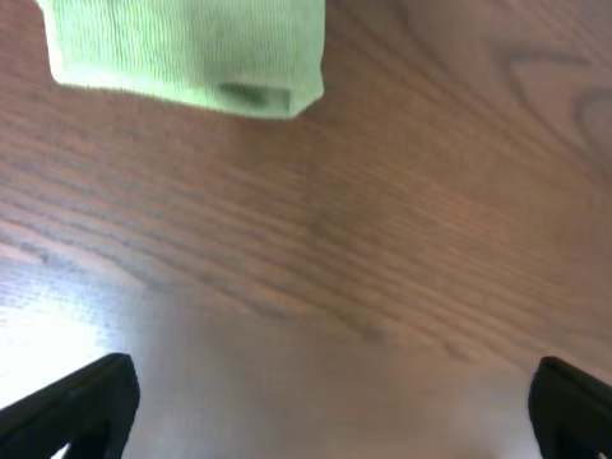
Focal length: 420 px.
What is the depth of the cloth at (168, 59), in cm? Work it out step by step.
True size ≈ 13.4 cm
Endpoints: (50, 59), (320, 59)
Apparent size = 320 - 50 = 270 px
Depth = focal length × true size / apparent size = 420 × 13.4 / 270 = 20.8 cm
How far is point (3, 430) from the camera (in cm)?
6.1
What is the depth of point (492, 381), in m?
0.38
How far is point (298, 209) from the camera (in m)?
0.29
